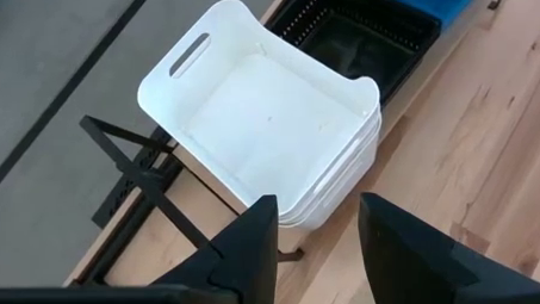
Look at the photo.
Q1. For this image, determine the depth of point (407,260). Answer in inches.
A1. 2.9 inches

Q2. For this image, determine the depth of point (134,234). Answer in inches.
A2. 20.2 inches

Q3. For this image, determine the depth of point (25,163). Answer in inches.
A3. 71.1 inches

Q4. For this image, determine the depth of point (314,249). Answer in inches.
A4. 17.3 inches

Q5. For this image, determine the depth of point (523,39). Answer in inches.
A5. 17.7 inches

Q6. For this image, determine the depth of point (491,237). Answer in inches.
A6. 15.3 inches

